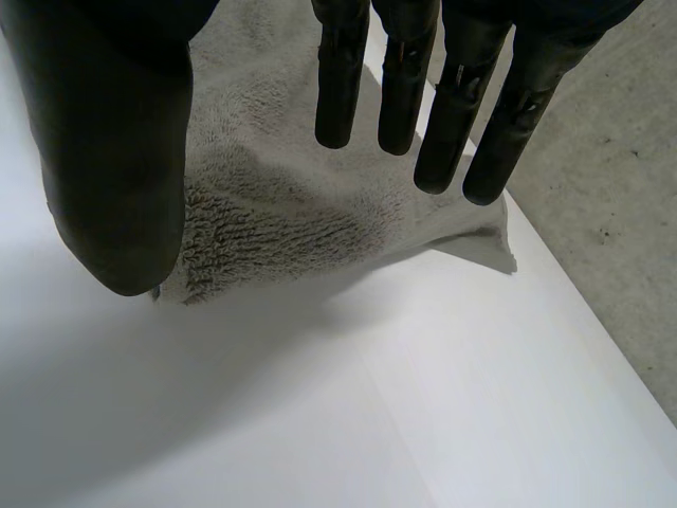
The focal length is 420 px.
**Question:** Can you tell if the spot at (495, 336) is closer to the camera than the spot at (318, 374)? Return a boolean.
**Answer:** false

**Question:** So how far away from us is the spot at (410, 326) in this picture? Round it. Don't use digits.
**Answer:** twenty-six centimetres

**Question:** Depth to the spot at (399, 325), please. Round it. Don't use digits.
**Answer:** twenty-six centimetres

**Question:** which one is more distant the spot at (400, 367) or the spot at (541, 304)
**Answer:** the spot at (541, 304)

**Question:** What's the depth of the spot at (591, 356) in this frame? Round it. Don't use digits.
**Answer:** forty-eight centimetres

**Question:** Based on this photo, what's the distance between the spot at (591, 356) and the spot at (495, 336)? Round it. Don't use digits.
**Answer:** twenty-four centimetres

